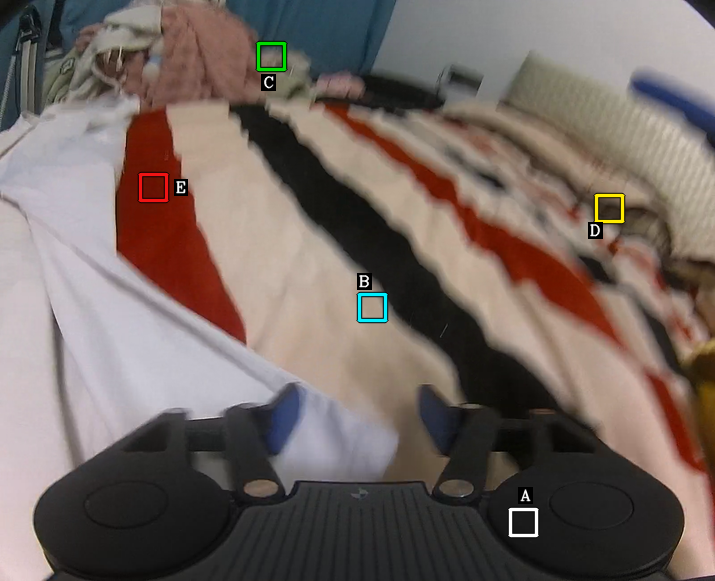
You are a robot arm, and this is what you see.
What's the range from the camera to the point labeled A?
48mm.
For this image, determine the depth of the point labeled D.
681mm.
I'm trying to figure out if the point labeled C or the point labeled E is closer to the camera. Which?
The point labeled E.
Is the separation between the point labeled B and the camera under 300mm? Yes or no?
Yes.
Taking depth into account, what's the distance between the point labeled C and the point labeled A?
1713mm.
